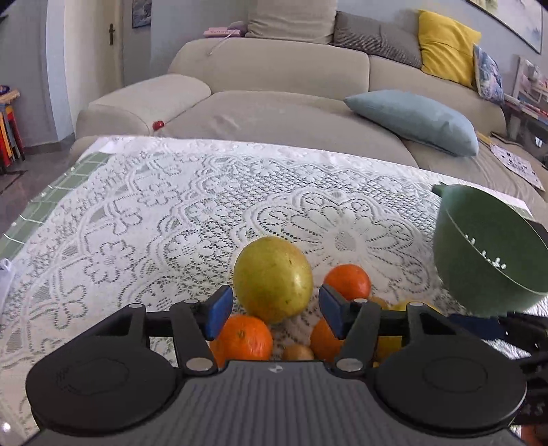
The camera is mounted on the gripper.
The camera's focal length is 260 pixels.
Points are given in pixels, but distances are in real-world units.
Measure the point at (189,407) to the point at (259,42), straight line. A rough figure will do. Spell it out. Fifty-three inches
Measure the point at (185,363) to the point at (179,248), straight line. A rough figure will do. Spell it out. Nine inches
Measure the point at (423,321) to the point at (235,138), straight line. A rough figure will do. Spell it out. Twenty-two inches
